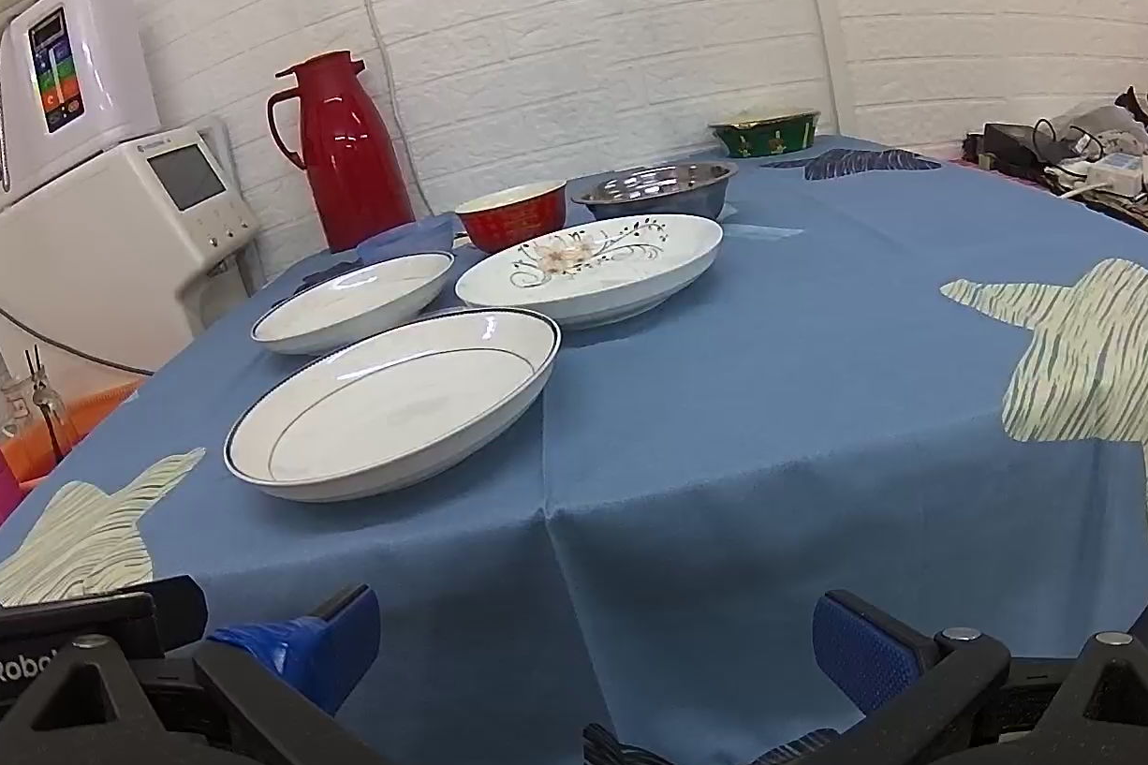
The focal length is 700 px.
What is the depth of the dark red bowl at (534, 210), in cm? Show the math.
Real size ≈ 9.3 cm
Opposite edges: (466, 232), (565, 199)
Size in pixels = √((565 - 466)² + (232 - 199)²) = 104 px
Distance = focal length × real size / size in pixels = 700 × 9.3 / 104 = 62.6 cm
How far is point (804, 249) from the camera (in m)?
0.470
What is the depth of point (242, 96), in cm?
92.6
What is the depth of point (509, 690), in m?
0.274
